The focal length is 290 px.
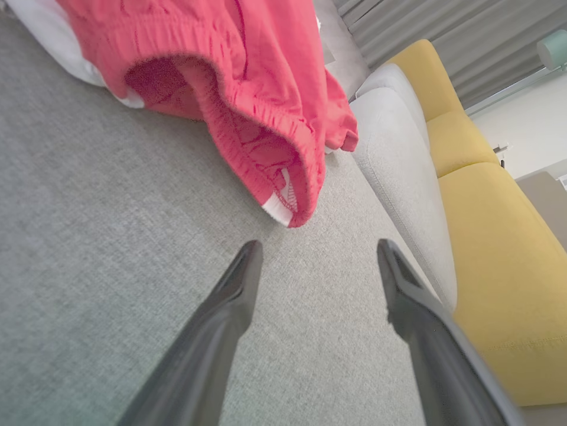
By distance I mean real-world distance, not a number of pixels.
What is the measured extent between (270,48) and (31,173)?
11.7 centimetres

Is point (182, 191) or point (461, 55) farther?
point (461, 55)

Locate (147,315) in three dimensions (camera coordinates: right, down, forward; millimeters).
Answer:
(-57, 43, 126)

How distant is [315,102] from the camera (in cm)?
16.5

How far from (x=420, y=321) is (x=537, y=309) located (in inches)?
35.98

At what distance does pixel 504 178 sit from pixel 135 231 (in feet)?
5.238

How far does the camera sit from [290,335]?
0.569 feet

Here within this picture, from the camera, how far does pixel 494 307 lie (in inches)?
29.59

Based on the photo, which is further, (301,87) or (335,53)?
(335,53)

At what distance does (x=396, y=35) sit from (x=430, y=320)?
12.587ft

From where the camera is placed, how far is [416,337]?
6.8 cm

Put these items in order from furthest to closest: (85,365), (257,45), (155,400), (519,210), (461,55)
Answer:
(461,55), (519,210), (257,45), (85,365), (155,400)

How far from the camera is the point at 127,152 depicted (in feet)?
0.484

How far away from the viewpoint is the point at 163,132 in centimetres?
16.6

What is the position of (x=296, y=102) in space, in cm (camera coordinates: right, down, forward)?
(0.7, -5.9, 15.8)

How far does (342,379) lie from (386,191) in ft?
1.663

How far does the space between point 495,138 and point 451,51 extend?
55.00 inches

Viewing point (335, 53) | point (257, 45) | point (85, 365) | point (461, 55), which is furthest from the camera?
point (461, 55)

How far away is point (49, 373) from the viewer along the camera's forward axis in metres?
0.100

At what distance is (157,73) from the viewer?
6.01 inches

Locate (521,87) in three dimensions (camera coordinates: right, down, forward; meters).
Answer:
(2.474, -1.320, 2.723)

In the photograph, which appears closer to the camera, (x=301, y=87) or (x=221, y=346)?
(x=221, y=346)

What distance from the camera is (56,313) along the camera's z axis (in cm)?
10.7
